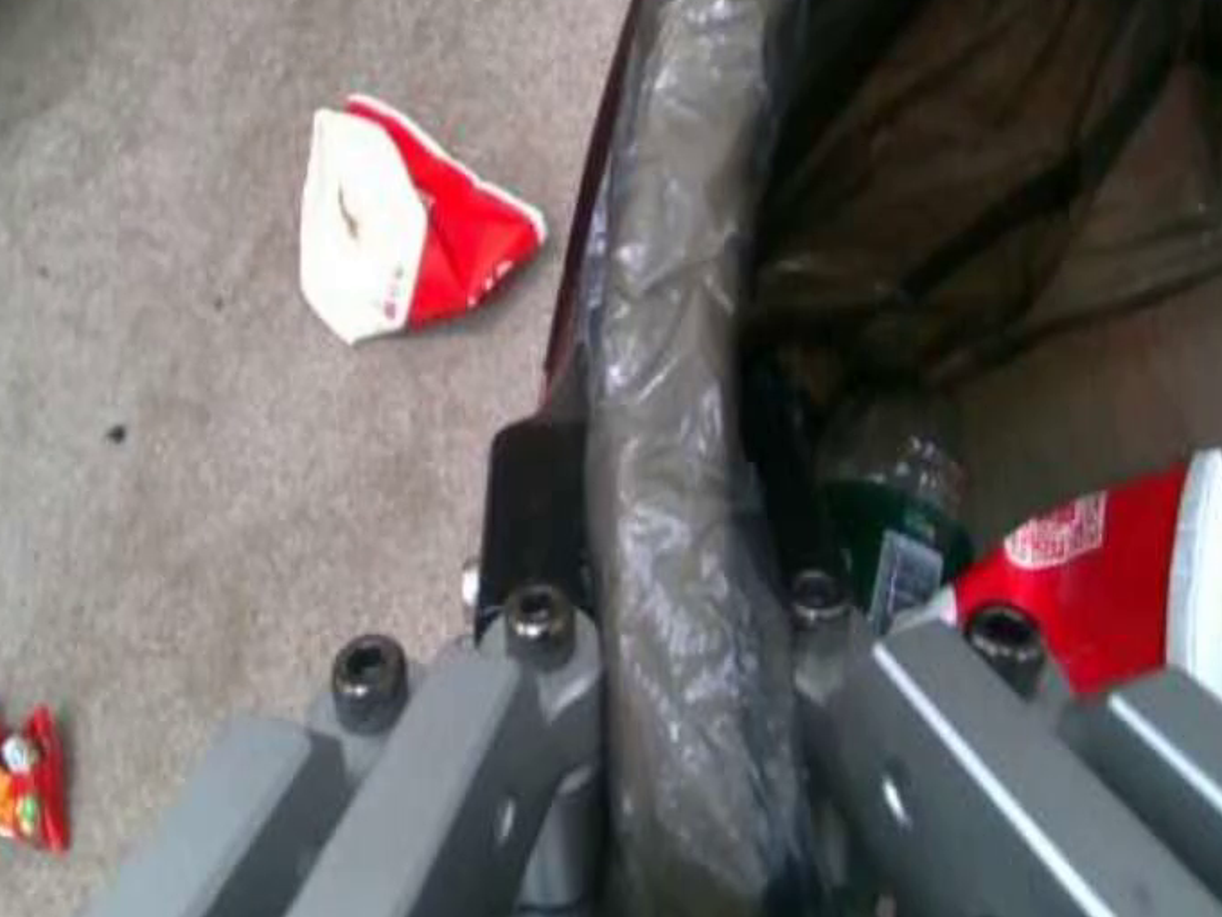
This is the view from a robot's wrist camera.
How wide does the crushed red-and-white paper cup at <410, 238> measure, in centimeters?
12.5 centimeters
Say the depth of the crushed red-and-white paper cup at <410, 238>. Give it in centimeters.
51.4 centimeters
